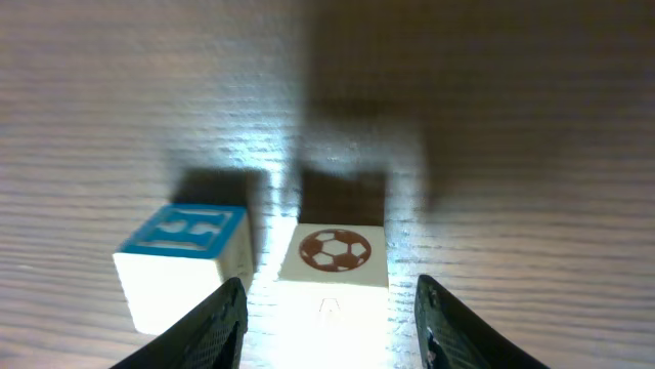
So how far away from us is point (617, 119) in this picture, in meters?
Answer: Roughly 0.091 meters.
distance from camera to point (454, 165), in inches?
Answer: Roughly 4.0 inches.
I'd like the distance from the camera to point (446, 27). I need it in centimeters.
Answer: Roughly 8.7 centimeters.
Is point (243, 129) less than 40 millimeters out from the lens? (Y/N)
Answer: N.
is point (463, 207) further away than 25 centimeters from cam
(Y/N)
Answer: N.
